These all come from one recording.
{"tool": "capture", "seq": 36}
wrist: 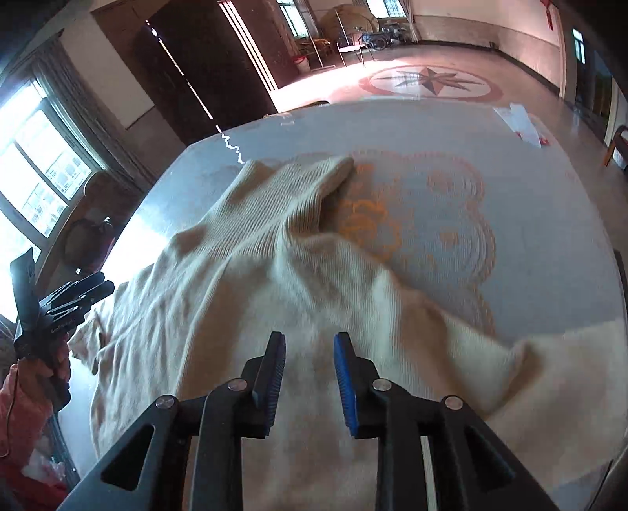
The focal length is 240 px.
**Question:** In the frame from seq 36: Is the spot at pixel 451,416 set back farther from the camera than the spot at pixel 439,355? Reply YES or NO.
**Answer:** NO

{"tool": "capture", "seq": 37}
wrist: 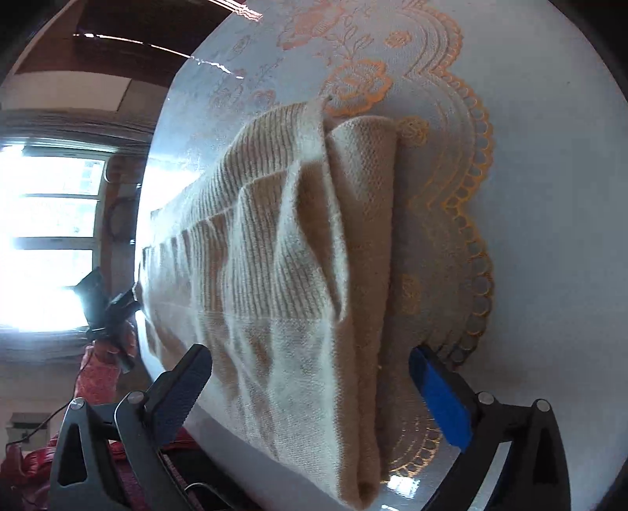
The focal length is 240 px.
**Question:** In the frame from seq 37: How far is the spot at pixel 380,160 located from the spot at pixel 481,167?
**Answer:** 5.6 centimetres

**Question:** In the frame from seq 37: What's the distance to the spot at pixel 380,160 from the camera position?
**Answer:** 11.3 centimetres

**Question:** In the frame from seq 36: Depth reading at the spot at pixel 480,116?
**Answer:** 22.3 centimetres

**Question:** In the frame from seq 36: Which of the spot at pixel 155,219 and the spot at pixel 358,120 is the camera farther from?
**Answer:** The spot at pixel 155,219

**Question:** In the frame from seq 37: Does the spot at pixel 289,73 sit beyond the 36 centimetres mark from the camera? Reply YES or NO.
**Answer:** NO

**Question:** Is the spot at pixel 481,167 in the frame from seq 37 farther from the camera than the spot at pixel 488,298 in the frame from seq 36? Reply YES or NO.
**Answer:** NO

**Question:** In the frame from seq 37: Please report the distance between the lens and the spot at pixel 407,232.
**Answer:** 12.3 centimetres

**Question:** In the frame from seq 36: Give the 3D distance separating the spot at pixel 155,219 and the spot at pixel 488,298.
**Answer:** 47.6 centimetres

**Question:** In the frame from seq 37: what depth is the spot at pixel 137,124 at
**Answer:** 162.9 centimetres

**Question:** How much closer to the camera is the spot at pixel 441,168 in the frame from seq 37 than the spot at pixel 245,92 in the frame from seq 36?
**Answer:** 227.0 centimetres

